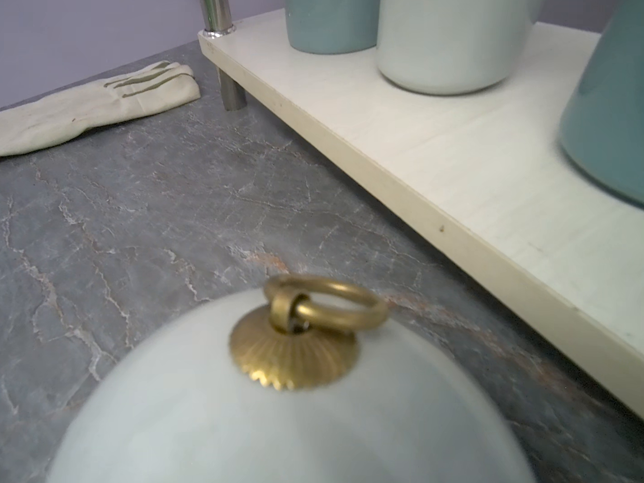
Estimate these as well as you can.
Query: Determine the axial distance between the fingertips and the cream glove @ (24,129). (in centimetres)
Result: 26.4 cm
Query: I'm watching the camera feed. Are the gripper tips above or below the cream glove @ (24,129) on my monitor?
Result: below
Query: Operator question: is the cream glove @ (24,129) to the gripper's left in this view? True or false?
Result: true
